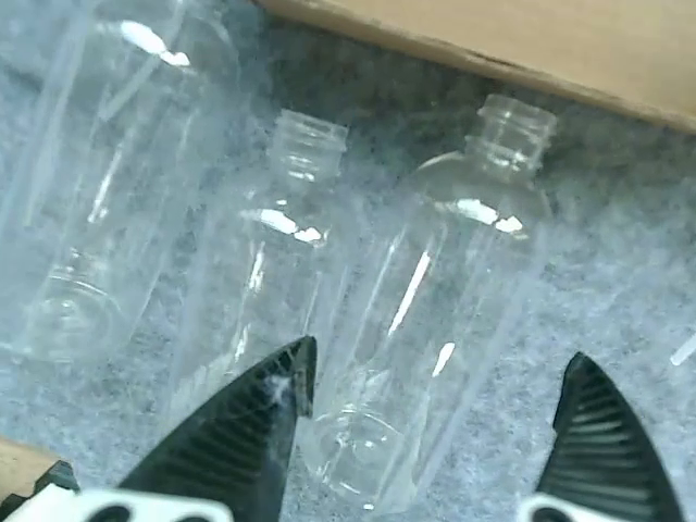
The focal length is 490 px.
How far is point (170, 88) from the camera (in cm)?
14.4
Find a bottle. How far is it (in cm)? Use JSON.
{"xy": [438, 303], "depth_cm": 15.5}
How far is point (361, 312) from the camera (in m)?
0.16
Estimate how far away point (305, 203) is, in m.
0.15
